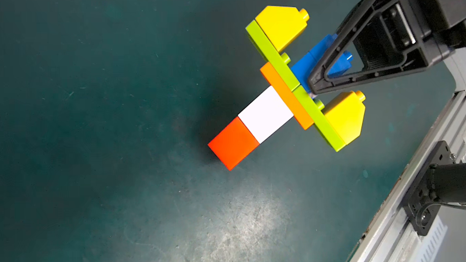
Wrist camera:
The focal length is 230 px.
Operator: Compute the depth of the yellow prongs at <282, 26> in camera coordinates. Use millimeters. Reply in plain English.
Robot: From where the picture was taken, the yellow prongs at <282, 26> is about 179 millimeters away.
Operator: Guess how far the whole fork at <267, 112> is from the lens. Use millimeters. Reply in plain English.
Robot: The estimated depth of the whole fork at <267, 112> from the camera is 200 millimeters.
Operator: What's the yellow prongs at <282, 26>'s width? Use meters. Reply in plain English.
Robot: The physical width of the yellow prongs at <282, 26> comes out to 0.031 meters.
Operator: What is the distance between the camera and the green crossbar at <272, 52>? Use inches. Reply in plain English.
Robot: The camera is separated from the green crossbar at <272, 52> by 7.1 inches.
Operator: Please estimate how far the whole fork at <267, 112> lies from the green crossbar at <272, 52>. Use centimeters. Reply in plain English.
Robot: Between the whole fork at <267, 112> and the green crossbar at <272, 52>, the distance is 4.5 centimeters.
